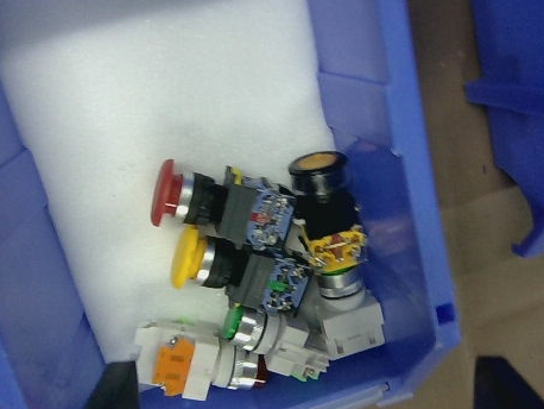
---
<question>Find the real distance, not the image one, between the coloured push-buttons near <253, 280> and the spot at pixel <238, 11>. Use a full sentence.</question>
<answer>Taking depth into account, the coloured push-buttons near <253, 280> and the spot at pixel <238, 11> are 0.152 meters apart.</answer>
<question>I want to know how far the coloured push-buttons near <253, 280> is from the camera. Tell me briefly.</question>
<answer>The coloured push-buttons near <253, 280> sits 0.308 meters from the camera.</answer>
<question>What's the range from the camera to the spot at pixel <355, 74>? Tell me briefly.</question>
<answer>The depth of the spot at pixel <355, 74> is 0.264 meters.</answer>
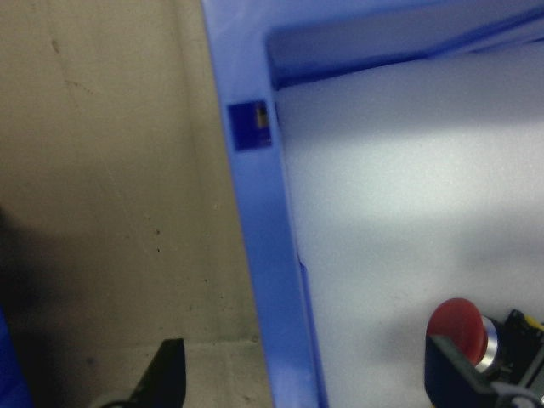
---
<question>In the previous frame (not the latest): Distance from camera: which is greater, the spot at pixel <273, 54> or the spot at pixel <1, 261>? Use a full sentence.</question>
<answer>Of the spot at pixel <273, 54> and the spot at pixel <1, 261>, the more distant from the viewpoint is the spot at pixel <273, 54>.</answer>
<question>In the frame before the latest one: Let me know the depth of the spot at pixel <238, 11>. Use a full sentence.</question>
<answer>The range from the camera to the spot at pixel <238, 11> is 0.306 meters.</answer>
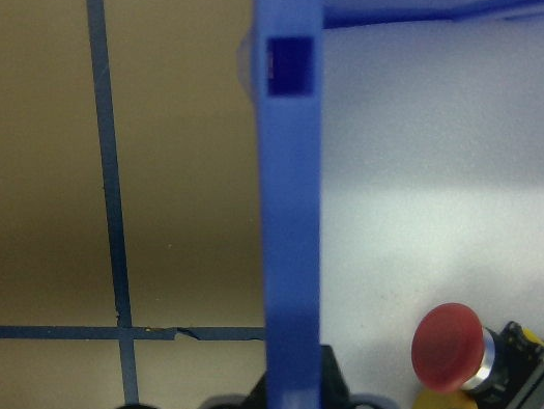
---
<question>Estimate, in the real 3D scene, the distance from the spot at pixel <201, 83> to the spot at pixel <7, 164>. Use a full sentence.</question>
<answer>The distance from the spot at pixel <201, 83> to the spot at pixel <7, 164> is 0.135 meters.</answer>
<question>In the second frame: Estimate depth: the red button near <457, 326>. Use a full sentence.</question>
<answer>Along the camera's viewing axis, the red button near <457, 326> is 0.196 meters out.</answer>
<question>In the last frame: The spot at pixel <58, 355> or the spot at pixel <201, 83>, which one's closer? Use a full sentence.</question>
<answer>For the spot at pixel <201, 83> versus the spot at pixel <58, 355>, closer to the camera is the spot at pixel <201, 83>.</answer>
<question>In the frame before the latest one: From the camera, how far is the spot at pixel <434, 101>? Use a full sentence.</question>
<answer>In camera coordinates, the spot at pixel <434, 101> has a depth of 0.197 meters.</answer>
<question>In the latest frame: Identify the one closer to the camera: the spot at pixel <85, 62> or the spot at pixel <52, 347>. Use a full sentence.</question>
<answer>Looking at the spot at pixel <85, 62> and the spot at pixel <52, 347>, the camera sits closer to the spot at pixel <85, 62>.</answer>
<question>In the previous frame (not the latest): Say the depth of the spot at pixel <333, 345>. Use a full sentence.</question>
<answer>In camera coordinates, the spot at pixel <333, 345> has a depth of 0.227 meters.</answer>
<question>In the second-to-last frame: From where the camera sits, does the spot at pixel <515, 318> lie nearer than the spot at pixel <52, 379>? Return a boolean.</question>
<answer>true</answer>
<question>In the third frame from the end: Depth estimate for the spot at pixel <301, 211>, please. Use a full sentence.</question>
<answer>The spot at pixel <301, 211> appears at a camera distance of 0.310 meters.</answer>
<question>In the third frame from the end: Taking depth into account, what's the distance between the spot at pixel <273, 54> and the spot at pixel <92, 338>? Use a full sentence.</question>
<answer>The distance of the spot at pixel <273, 54> from the spot at pixel <92, 338> is about 0.204 meters.</answer>
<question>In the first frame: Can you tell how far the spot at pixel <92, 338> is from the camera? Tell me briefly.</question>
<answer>The depth of the spot at pixel <92, 338> is 0.340 meters.</answer>
